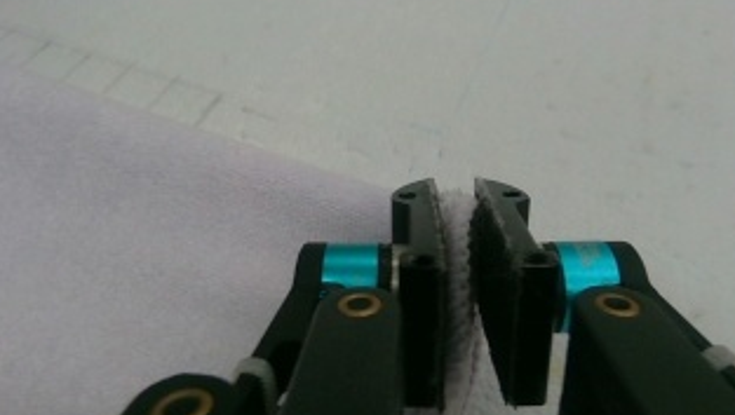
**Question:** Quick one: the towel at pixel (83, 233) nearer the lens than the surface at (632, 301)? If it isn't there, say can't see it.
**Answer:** no

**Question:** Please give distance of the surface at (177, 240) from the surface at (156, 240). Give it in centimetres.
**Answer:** about 0.6 cm

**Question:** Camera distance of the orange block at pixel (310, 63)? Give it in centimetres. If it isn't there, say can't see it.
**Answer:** can't see it

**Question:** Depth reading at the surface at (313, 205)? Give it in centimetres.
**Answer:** about 14.5 cm

